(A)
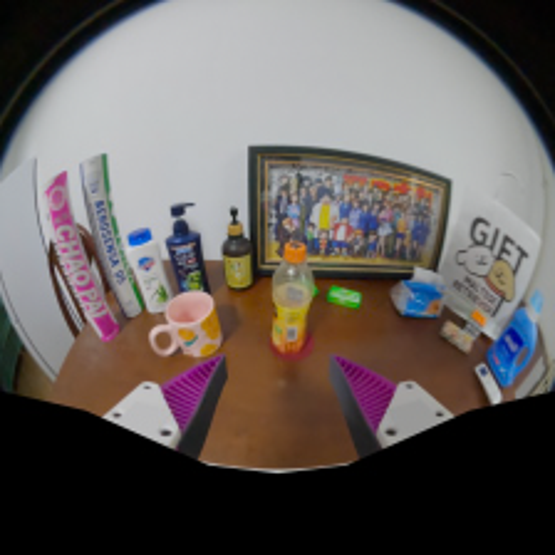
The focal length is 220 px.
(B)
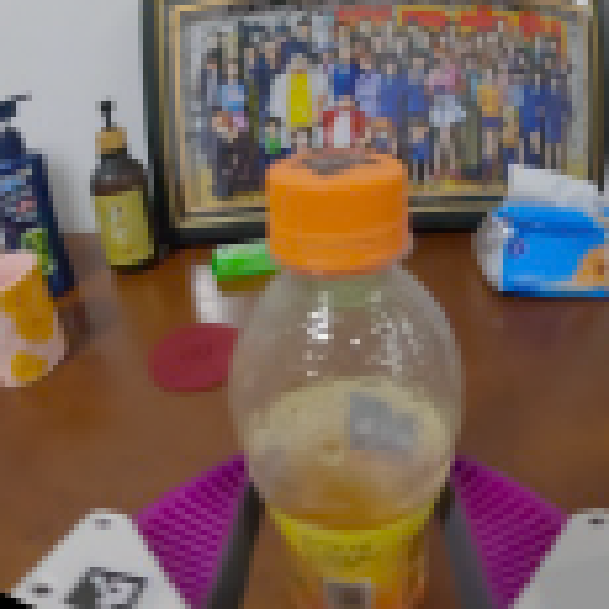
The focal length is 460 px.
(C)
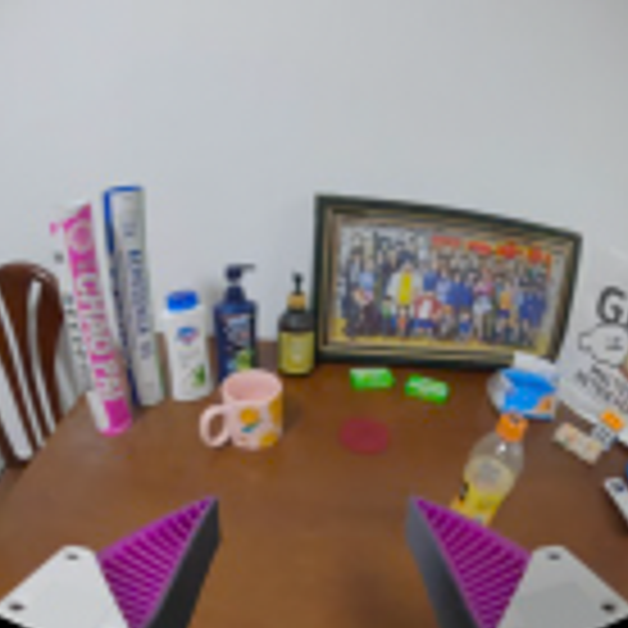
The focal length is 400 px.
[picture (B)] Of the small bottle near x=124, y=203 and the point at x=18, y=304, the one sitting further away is the small bottle near x=124, y=203.
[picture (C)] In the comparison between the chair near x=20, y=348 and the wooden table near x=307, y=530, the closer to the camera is the wooden table.
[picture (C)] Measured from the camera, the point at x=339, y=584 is 39.6 centimetres away.
